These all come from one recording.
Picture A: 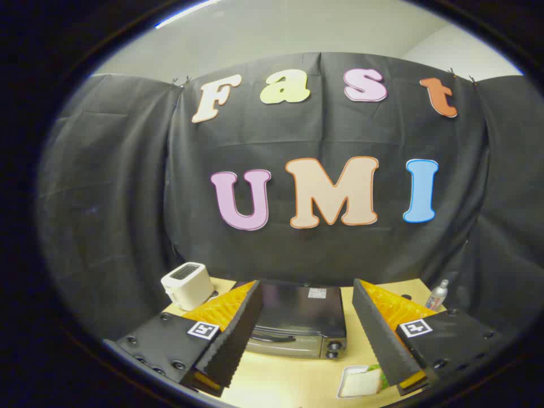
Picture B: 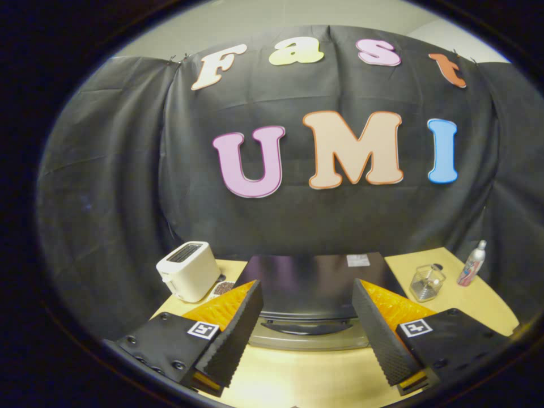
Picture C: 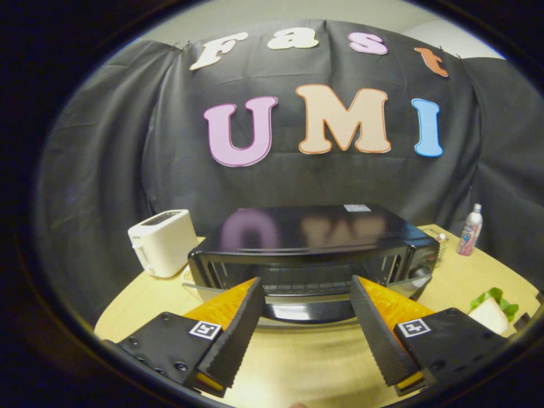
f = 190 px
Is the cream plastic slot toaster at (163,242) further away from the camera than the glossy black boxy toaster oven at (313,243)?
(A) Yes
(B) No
A
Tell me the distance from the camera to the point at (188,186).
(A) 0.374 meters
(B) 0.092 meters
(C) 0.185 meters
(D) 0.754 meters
D
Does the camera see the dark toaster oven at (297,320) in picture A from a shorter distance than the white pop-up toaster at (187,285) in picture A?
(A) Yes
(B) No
A
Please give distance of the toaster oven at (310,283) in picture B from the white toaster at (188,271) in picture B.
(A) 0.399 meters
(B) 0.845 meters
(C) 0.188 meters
A
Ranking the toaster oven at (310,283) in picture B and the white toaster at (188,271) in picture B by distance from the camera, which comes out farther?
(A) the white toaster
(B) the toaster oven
A
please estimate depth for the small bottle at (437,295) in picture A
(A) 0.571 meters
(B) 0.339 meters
B
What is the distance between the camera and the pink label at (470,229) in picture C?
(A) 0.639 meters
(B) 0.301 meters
B
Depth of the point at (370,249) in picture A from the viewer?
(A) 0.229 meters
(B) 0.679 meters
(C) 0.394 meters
B
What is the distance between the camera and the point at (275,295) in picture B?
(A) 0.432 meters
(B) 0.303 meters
B
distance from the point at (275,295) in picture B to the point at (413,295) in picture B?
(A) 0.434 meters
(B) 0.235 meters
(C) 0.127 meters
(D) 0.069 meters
A
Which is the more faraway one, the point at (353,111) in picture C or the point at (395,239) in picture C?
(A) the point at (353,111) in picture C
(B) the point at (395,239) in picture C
A
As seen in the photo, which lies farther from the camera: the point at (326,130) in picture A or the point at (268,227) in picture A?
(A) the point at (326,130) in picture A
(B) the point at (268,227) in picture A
B
